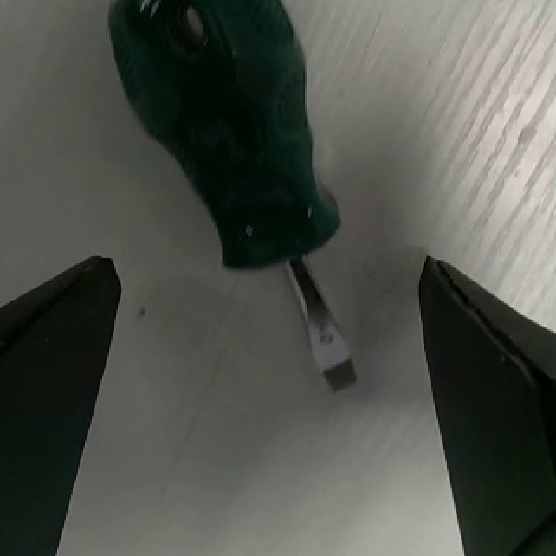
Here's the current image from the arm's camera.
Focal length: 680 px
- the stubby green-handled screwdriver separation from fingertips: 5.5 cm
